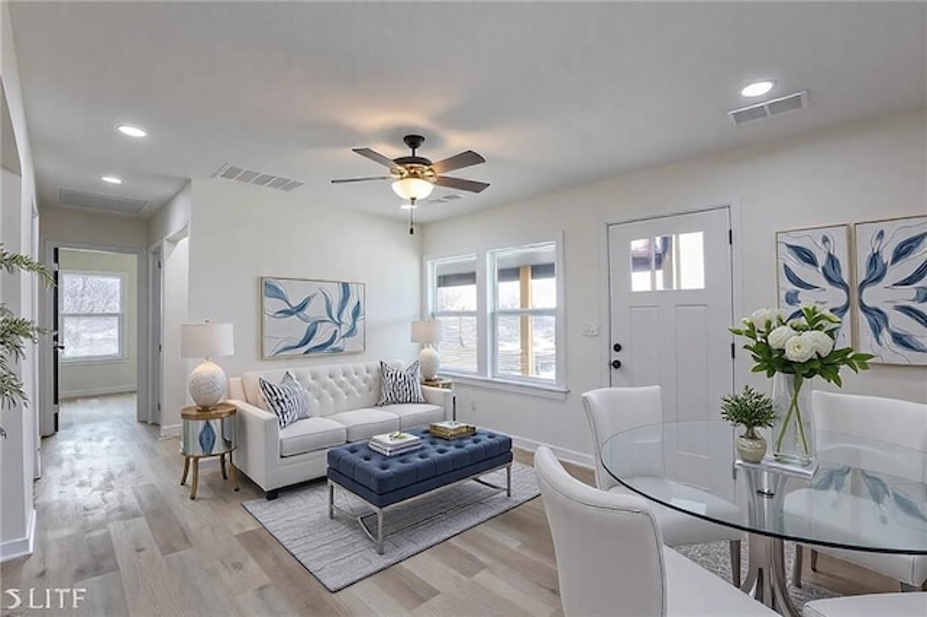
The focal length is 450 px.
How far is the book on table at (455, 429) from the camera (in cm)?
348.2
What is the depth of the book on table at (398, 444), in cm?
314.1
